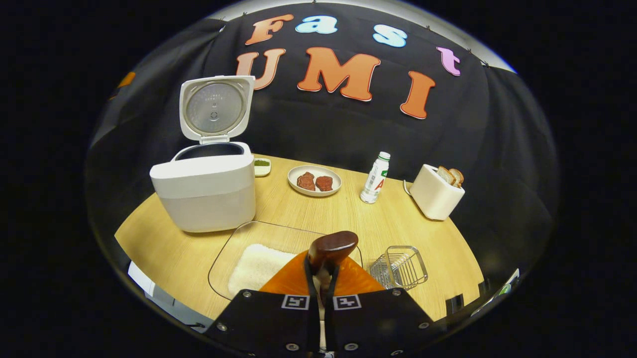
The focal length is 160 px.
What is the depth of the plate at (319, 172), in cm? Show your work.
True size: about 21.2 cm
Edges: (287, 175), (340, 186)
Size in pixels = sqrt((340 - 287)^2 + (186 - 175)^2) = 54 px
Distance = focal length * true size / size in pixels = 160 * 21.2 / 54 = 62.8 cm
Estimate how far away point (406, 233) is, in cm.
39.9
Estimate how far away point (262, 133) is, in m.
0.83
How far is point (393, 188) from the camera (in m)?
0.67
